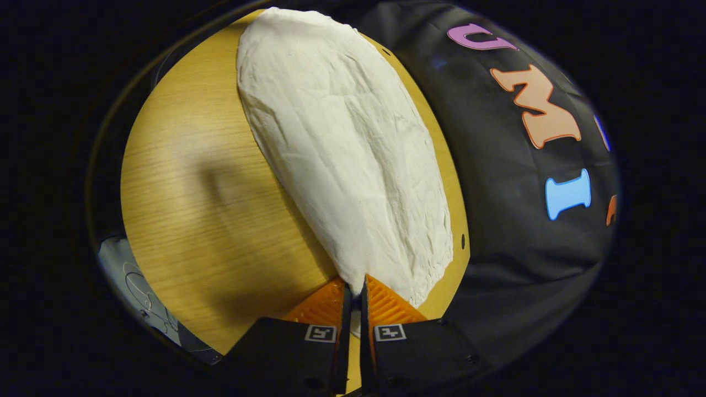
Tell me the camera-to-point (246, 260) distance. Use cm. 8.4cm
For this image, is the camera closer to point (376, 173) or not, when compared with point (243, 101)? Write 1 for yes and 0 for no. 0
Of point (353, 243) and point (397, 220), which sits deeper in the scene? Point (397, 220)
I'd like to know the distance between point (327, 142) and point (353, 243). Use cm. 9.0cm
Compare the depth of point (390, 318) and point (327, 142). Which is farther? Point (327, 142)
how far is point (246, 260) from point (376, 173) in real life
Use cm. 13.9cm
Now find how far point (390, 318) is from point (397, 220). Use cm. 12.3cm
